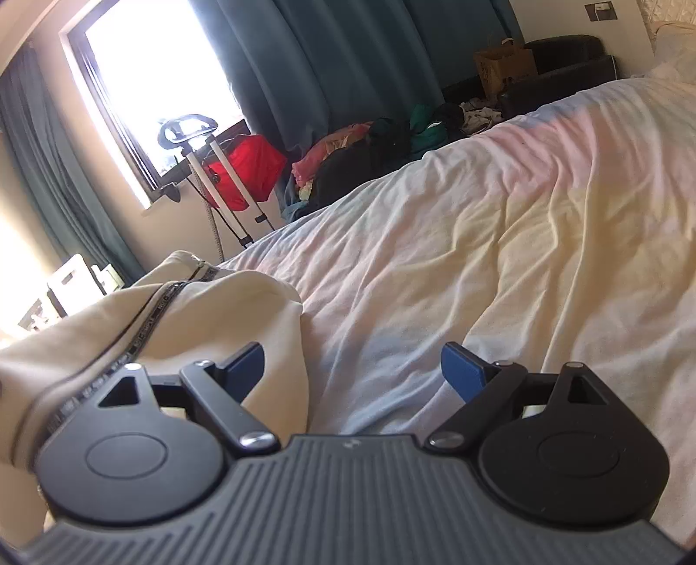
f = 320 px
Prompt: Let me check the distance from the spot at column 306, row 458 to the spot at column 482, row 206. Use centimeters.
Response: 43.0cm.

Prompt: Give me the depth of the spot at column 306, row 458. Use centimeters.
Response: 5.3cm.

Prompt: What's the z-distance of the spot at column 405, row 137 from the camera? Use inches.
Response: 43.3in.

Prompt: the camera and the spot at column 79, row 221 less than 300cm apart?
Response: Yes.

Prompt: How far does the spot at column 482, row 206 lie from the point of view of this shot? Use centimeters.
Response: 41.3cm.

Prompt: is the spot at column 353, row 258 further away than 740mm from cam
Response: No.

